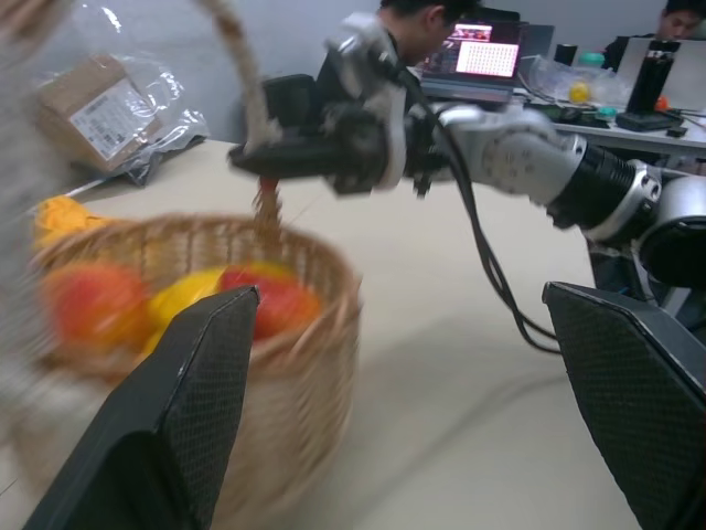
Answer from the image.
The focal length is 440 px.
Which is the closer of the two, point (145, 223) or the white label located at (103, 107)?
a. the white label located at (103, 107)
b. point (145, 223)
b
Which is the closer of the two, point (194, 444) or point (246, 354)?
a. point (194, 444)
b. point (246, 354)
a
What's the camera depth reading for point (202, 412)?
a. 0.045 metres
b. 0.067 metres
b
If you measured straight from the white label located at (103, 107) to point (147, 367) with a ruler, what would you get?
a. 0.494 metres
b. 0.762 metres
b
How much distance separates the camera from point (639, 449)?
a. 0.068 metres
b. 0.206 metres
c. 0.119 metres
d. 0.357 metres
a
